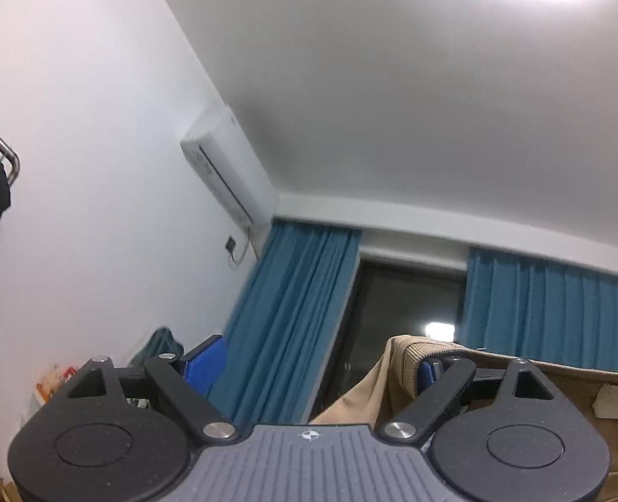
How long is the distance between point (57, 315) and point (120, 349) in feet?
1.35

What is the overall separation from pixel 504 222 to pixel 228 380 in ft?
7.27

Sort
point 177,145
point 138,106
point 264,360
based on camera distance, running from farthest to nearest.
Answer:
point 264,360 → point 177,145 → point 138,106

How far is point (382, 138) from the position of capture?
1692 millimetres

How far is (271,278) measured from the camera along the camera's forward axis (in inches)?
82.86

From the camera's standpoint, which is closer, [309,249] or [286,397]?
[286,397]

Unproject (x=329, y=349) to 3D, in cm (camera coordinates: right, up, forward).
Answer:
(13.5, -63.5, 191.3)

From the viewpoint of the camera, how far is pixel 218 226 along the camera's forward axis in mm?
1961

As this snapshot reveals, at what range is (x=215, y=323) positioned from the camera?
6.559 ft

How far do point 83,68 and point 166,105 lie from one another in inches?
22.15

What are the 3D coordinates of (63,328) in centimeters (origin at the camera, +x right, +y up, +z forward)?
(-108.6, -32.7, 99.6)

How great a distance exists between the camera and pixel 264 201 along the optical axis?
7.053 feet

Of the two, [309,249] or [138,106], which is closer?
[138,106]

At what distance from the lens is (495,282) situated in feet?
5.63

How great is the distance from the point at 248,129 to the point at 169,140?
62.5 centimetres

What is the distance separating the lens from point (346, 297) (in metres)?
1.97

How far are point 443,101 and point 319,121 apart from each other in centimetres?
74.3

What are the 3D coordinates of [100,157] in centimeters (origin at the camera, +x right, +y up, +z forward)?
(-96.0, 44.3, 113.0)

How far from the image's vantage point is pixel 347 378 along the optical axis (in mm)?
1897

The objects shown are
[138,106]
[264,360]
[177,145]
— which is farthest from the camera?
[264,360]

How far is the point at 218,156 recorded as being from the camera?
5.492ft

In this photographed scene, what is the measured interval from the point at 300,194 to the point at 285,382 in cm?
139.1

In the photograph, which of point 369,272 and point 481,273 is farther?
point 369,272
